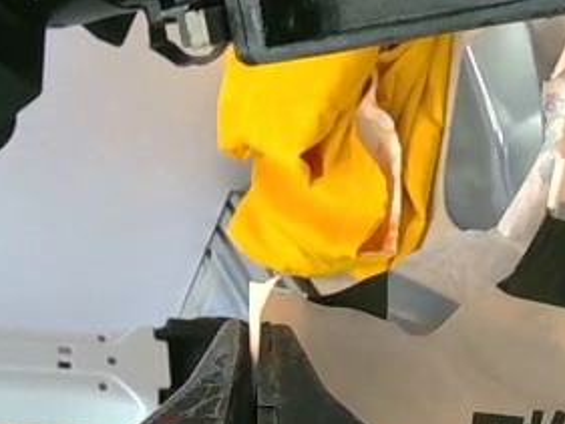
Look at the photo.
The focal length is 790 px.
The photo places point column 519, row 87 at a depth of 45.3 centimeters.
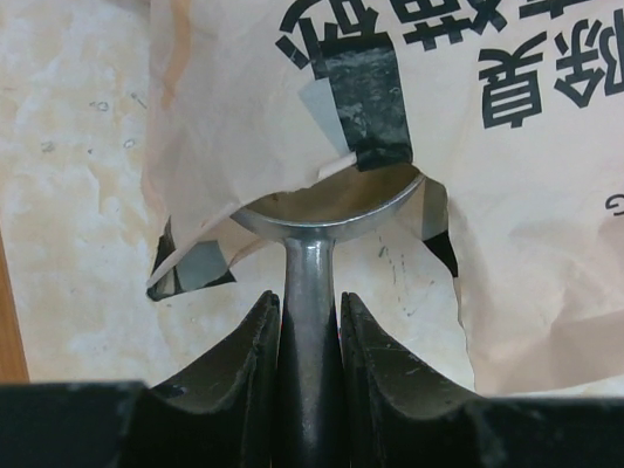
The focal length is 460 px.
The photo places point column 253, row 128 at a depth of 11.5 centimeters.
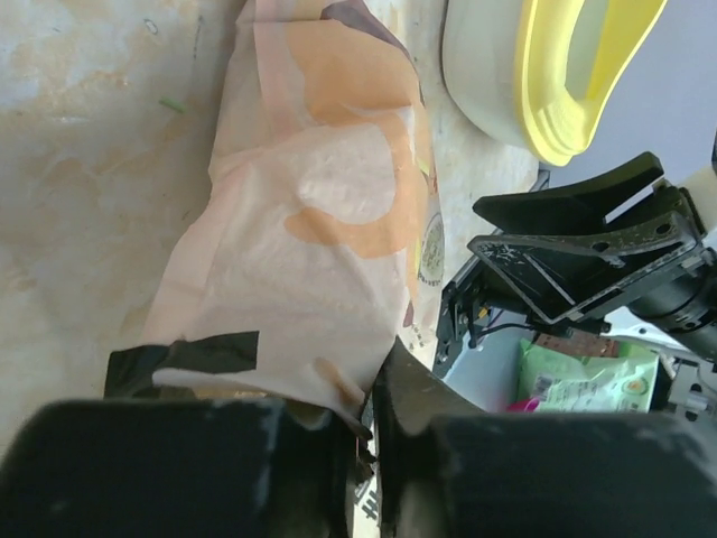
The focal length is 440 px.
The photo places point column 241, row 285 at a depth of 11.1 centimeters.
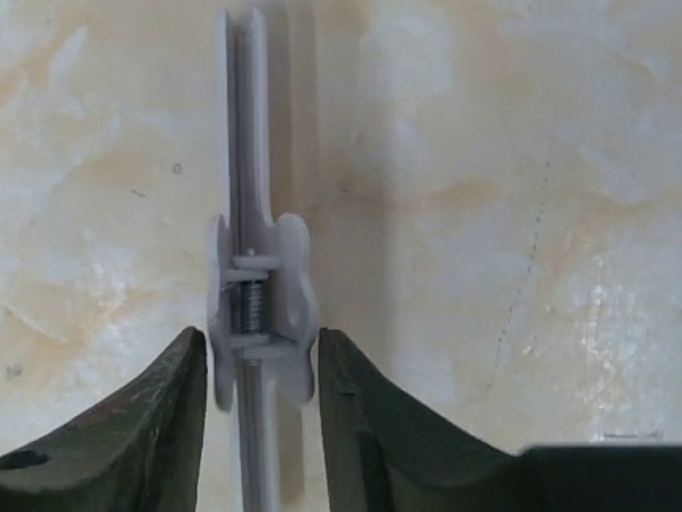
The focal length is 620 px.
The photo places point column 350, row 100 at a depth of 16.8 centimeters.
